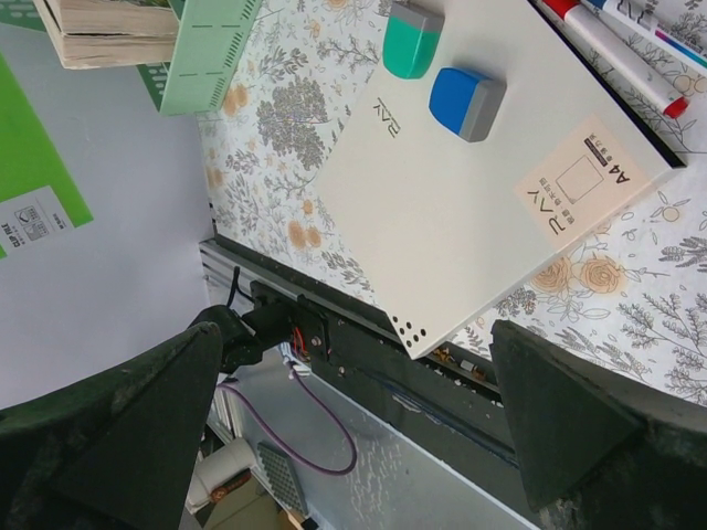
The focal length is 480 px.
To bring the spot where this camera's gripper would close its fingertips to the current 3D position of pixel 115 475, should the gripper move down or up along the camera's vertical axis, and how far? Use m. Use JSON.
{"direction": "down", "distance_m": 0.018}

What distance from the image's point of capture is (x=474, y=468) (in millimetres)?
506

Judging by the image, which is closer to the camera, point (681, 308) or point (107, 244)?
point (681, 308)

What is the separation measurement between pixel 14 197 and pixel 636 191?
0.580 m

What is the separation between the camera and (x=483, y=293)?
0.407 meters

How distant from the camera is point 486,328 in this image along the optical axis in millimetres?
440

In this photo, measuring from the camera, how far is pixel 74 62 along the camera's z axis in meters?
0.521

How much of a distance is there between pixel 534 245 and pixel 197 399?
29.3 cm

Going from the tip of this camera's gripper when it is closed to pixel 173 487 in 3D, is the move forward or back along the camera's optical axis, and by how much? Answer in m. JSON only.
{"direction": "back", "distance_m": 0.038}

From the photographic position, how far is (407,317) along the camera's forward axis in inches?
19.55

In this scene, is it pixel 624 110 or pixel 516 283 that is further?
pixel 516 283

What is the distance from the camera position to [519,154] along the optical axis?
1.140ft

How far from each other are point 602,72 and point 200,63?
47.4 centimetres

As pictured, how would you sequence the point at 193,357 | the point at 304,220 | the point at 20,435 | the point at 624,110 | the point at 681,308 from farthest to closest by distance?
1. the point at 304,220
2. the point at 681,308
3. the point at 624,110
4. the point at 193,357
5. the point at 20,435

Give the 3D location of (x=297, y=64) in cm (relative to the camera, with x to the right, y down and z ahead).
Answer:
(-6.2, -22.4, 53.5)

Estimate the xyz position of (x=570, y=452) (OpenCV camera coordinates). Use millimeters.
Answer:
(43, 37, 93)

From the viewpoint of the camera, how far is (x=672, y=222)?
297 millimetres

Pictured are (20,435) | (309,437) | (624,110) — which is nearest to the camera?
(20,435)

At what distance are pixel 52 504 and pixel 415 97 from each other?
0.402 metres

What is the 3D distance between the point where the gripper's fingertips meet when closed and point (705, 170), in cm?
25.2

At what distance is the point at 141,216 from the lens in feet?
2.800

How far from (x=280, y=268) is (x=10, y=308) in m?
0.442

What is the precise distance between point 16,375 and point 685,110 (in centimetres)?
95.2

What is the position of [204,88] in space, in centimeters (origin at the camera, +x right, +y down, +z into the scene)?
(-20.0, -23.7, 64.5)

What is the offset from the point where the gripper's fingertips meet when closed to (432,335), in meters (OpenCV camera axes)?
(0.078, 0.049, 0.322)

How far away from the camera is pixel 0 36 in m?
0.664

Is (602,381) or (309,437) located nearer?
(602,381)
